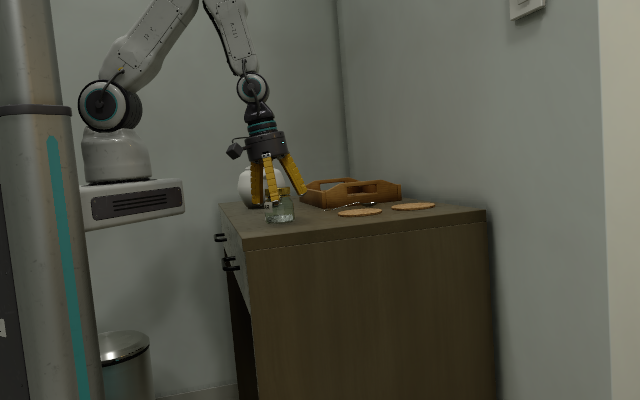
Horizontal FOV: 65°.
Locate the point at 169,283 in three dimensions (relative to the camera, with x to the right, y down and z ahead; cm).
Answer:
(-54.1, 30.0, 181.3)

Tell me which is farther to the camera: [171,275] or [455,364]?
[171,275]

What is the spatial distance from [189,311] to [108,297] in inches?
11.10

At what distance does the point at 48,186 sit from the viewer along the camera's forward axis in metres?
0.814

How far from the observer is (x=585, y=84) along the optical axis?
75.7 cm

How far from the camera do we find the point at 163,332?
5.967 feet

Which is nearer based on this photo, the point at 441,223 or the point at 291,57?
the point at 441,223

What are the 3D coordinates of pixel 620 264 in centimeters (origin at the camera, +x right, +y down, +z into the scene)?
(45.1, 9.7, 75.7)

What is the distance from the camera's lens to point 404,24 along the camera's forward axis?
1.343m

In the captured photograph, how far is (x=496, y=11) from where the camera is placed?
0.950 meters

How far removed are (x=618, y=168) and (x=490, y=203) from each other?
308 millimetres

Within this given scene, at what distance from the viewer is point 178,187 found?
1091 mm

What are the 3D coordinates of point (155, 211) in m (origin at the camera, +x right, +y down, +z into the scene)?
(-0.338, 0.024, 1.038)

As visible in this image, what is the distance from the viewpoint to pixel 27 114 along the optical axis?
31.13 inches

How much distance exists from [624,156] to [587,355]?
321mm

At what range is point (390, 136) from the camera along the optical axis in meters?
1.516

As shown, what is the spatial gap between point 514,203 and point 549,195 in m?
0.101

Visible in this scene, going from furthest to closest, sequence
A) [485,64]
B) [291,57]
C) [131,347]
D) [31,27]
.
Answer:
[291,57]
[131,347]
[485,64]
[31,27]

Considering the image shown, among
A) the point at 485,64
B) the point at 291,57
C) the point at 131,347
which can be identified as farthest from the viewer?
the point at 291,57

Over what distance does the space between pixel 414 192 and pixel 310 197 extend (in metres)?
0.290

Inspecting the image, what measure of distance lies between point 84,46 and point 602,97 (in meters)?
1.585

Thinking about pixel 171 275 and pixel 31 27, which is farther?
pixel 171 275

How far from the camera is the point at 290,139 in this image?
1887 millimetres
